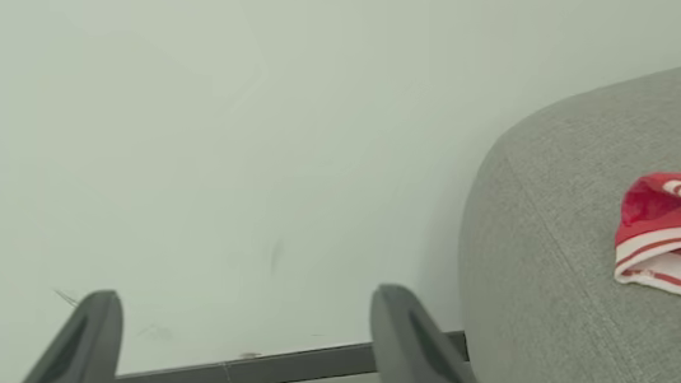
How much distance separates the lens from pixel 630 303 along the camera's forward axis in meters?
0.318

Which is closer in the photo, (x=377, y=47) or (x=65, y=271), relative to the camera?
(x=377, y=47)

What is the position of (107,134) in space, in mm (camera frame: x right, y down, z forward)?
(-226, -59, 605)

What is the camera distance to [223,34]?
0.565 m

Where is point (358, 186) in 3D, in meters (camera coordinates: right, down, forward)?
(0.017, -0.004, 0.640)

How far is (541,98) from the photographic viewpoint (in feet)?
1.972

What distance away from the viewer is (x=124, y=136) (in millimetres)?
607

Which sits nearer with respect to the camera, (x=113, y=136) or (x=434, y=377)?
(x=434, y=377)

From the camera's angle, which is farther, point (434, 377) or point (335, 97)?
point (335, 97)

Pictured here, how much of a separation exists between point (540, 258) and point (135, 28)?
385 millimetres

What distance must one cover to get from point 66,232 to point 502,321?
463mm

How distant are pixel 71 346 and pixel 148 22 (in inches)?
20.28

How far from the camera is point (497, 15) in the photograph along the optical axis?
22.27 inches

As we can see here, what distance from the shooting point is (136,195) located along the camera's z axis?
0.639 metres

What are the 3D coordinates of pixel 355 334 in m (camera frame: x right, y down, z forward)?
(0.019, 0.165, 0.735)

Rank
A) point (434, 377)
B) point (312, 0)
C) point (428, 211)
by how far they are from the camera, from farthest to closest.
point (428, 211) → point (312, 0) → point (434, 377)

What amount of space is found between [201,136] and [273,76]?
9.0 centimetres

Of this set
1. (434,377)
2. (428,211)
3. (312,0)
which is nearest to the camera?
(434,377)

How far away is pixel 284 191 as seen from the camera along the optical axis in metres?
0.641

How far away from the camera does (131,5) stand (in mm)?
549

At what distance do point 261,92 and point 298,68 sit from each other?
1.55 inches

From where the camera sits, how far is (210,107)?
23.47 inches

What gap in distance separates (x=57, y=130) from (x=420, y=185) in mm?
360
